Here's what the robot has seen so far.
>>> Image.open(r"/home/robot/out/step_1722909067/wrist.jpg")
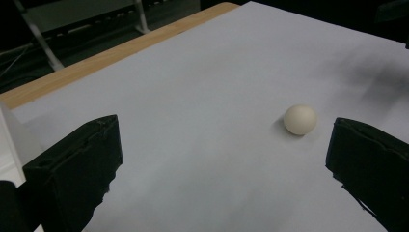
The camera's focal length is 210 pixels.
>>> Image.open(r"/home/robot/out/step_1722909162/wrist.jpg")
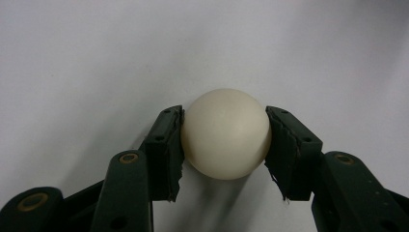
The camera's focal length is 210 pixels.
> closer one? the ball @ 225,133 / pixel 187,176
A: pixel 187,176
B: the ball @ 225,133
B: the ball @ 225,133
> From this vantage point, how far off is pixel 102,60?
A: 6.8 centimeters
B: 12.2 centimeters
B: 12.2 centimeters
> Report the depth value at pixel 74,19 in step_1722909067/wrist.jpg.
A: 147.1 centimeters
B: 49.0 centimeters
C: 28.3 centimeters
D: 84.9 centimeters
A: 147.1 centimeters
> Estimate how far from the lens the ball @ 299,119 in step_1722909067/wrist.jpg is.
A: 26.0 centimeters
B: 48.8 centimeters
A: 26.0 centimeters
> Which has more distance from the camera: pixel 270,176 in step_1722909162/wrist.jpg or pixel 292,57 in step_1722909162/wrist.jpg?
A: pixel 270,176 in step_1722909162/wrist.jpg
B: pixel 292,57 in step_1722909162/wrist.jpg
B: pixel 292,57 in step_1722909162/wrist.jpg
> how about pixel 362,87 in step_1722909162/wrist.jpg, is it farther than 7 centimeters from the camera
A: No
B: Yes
B: Yes
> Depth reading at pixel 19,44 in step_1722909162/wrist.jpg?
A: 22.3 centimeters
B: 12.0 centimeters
B: 12.0 centimeters
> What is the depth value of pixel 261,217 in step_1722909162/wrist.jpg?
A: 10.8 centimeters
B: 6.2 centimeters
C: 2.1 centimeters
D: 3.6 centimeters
A: 10.8 centimeters
